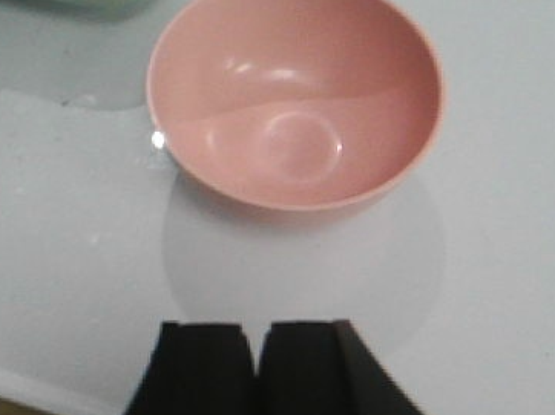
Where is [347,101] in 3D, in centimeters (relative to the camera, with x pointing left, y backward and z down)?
(-3.6, -39.0, -5.5)

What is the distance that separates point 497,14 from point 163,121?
0.762 ft

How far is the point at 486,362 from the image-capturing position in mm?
344

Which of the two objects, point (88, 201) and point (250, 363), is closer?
point (250, 363)

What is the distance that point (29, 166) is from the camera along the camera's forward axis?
376 mm

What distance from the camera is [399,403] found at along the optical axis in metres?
0.090

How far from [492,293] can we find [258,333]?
0.366 feet

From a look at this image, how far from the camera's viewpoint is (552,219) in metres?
0.383

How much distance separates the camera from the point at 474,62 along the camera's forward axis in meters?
0.430

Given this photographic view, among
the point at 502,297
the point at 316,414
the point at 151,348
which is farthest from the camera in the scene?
the point at 502,297

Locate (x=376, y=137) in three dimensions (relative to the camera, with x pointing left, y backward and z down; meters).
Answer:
(-0.049, -0.376, -0.035)

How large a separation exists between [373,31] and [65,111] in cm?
16.5

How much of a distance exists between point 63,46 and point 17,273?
136 mm

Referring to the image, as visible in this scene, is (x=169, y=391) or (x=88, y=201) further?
(x=88, y=201)

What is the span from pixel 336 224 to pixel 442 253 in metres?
0.052

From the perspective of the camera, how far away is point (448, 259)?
14.47 inches

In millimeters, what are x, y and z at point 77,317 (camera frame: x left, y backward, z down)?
(91, -341, 50)

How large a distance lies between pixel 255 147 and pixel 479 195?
0.115 m

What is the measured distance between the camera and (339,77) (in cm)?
39.1

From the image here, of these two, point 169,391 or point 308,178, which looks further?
point 308,178

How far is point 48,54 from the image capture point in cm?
40.9

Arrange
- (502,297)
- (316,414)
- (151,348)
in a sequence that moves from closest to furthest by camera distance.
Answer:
1. (316,414)
2. (151,348)
3. (502,297)

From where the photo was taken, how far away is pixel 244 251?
0.363m
